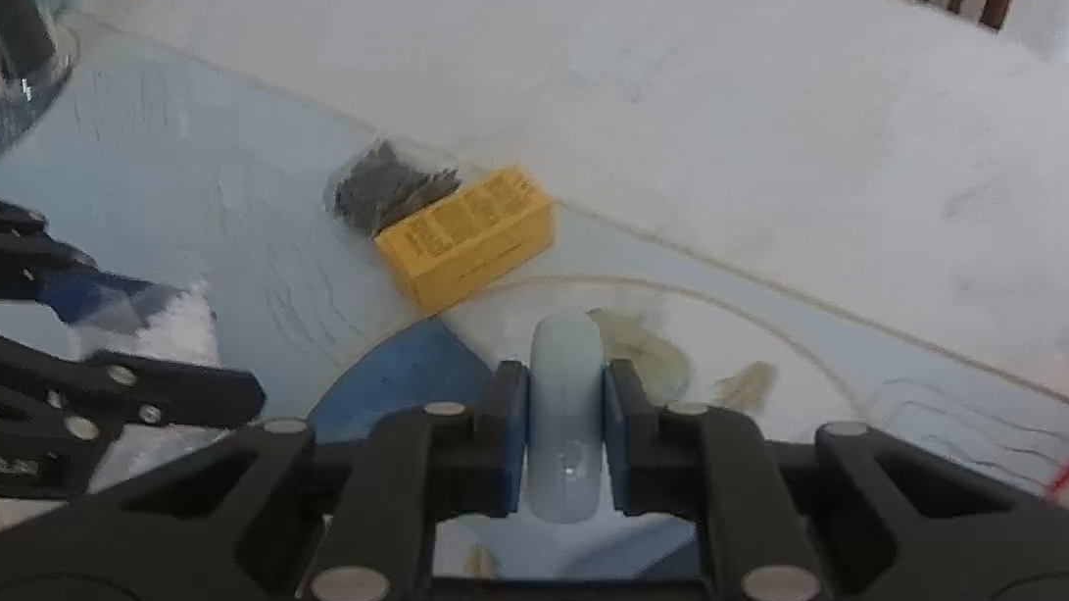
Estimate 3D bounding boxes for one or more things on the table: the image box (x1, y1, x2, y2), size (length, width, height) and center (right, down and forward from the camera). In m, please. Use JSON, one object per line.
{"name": "yellow box", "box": [375, 167, 554, 315], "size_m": [0.075, 0.035, 0.032], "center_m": [-0.029, -0.023, 0.325]}

